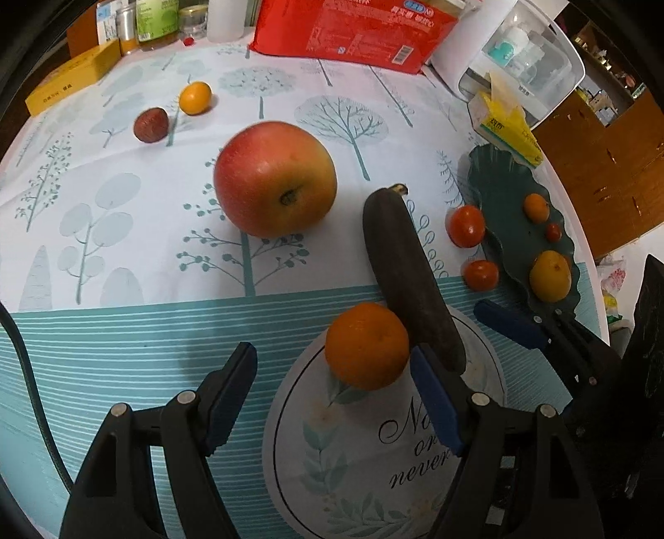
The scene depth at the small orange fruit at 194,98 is 157 mm.
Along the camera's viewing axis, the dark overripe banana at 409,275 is 144 mm out.
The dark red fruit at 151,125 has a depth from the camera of 138 mm.
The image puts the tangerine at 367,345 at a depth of 118 mm.
